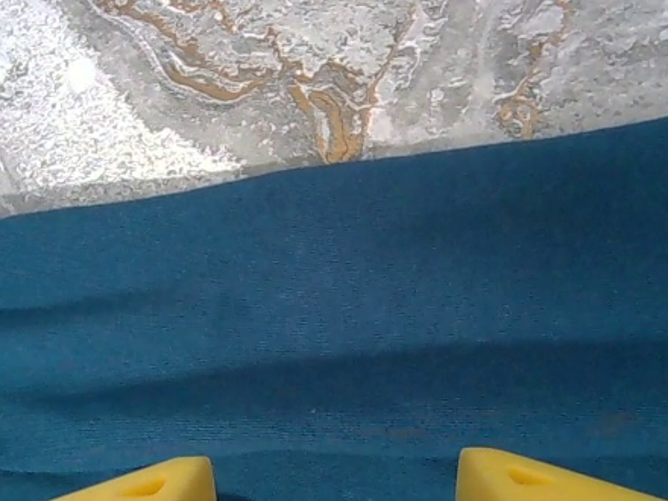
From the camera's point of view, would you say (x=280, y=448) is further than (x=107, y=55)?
No

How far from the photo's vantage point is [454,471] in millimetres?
157

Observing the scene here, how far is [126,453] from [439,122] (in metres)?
0.133

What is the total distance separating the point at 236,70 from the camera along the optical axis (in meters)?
0.181

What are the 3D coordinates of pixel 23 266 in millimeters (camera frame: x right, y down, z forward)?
(-102, 5, 192)

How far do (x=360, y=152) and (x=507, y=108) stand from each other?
0.136 feet

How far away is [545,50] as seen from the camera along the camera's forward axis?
15.3 centimetres

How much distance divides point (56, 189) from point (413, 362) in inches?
5.31

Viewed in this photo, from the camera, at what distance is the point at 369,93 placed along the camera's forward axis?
0.168m

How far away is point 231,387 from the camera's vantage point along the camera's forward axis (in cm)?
17.5

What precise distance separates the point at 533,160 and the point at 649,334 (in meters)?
0.050

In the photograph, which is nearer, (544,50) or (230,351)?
(544,50)

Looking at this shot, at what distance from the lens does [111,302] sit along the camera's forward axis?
184 mm

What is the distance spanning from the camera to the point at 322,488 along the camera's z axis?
168 millimetres

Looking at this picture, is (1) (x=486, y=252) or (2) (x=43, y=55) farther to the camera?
(2) (x=43, y=55)

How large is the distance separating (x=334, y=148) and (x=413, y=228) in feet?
0.112

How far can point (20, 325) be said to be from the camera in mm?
190

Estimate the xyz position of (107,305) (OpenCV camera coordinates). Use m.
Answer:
(-0.071, 0.017, 0.184)

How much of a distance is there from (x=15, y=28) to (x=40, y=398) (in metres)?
0.129

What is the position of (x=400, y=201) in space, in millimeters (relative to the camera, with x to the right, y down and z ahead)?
(18, -13, 160)

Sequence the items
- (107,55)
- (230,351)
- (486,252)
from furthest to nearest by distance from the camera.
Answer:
(107,55), (230,351), (486,252)

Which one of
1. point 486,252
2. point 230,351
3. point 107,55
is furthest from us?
point 107,55

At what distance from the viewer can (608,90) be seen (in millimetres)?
149
